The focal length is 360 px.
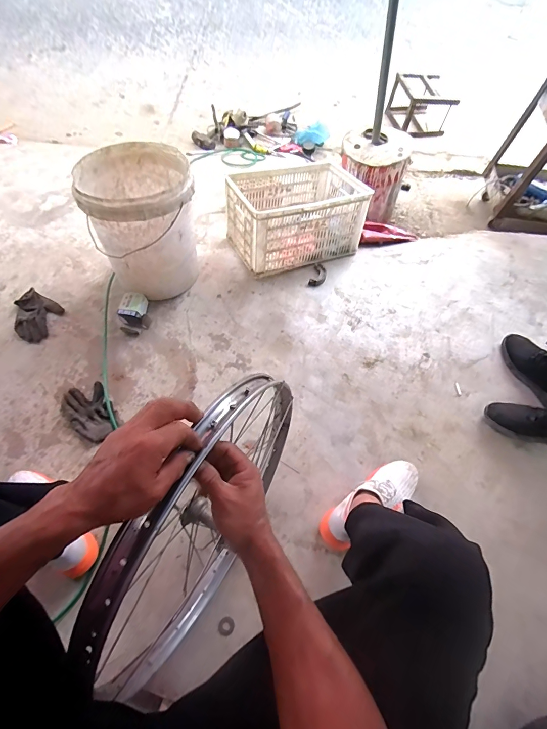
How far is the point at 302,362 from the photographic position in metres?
1.090

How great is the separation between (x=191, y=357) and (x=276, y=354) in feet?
0.835

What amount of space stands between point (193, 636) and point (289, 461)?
0.413m

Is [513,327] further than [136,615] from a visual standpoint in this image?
Yes

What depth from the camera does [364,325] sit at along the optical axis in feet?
3.872

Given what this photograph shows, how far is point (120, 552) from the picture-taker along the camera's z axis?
37.8 centimetres

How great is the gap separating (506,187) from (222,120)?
155.2 centimetres

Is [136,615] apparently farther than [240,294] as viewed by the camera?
No

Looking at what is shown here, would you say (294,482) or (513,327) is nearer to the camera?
(294,482)

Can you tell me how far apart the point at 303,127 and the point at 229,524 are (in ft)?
7.650

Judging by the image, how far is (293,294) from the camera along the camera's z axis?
1.237 meters

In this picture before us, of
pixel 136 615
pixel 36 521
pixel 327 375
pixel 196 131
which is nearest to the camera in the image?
pixel 36 521

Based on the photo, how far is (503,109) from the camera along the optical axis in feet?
6.679

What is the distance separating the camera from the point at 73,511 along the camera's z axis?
332mm

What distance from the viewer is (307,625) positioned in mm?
351

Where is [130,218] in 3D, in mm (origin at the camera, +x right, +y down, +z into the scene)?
(-369, -375, 936)

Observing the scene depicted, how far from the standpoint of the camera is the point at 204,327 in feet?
3.773

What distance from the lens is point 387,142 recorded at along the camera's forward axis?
1.512 meters

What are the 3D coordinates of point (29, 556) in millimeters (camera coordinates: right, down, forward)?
(-212, 167, 316)

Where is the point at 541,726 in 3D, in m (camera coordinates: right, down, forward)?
(0.485, 0.654, 0.658)

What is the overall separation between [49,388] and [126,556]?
791mm

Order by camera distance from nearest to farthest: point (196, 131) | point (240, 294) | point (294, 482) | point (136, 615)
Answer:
point (136, 615) < point (294, 482) < point (240, 294) < point (196, 131)

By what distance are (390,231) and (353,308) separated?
48.1cm
